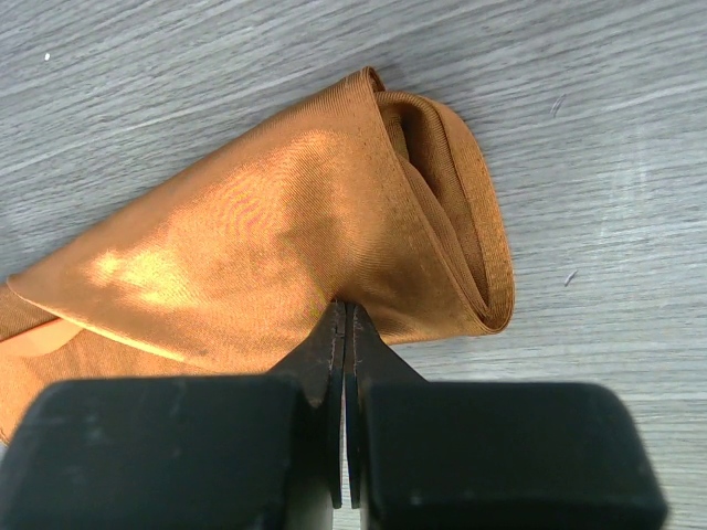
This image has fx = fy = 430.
**Depth estimate for the spot at (345, 237), please. Use meters. Roughly is fine. Leave out the unit.**
0.12

**How far away does the spot at (169, 325) sit from the point where this was shot? Use meters. Roughly is fine. Leave out the unit.**
0.16

**Which is closer to the camera if you compare the spot at (120, 279) and the spot at (354, 60)?**
spot at (354, 60)

**Distance of the spot at (339, 73) from the lens? Use meters. Roughly is fine. Leave out the unit.**
0.13

**Checking: how far is the spot at (523, 152) from my camera right now? Use meters. Roughly is fine. Leave out the unit.**
0.12

